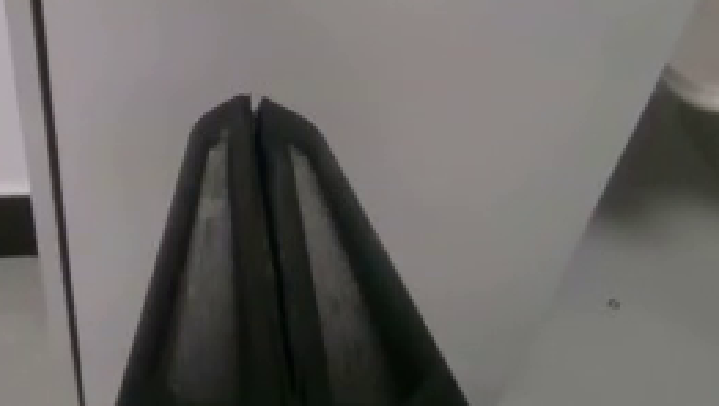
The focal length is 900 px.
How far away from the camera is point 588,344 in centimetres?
62.4

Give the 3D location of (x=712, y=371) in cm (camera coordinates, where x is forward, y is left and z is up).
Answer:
(62.9, -21.8, -10.6)

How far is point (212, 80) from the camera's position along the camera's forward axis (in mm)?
318

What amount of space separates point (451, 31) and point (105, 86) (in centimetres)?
12.4

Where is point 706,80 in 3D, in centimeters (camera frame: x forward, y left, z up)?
(45.3, -15.6, 5.7)

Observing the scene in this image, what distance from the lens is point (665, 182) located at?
2.411 ft

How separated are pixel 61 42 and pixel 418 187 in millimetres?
165

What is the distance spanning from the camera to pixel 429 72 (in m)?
0.343

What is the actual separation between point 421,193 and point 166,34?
0.141 metres

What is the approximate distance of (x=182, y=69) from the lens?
0.310m

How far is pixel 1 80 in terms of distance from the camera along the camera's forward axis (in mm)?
624

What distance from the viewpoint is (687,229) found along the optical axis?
0.708 meters

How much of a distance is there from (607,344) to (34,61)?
451mm

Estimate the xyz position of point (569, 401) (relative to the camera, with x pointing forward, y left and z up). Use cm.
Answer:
(59.3, -12.4, -12.1)

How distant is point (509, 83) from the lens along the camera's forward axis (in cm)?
35.7

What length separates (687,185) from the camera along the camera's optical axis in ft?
2.426

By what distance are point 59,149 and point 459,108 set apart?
15.4 cm

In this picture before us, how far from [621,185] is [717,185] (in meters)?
0.076
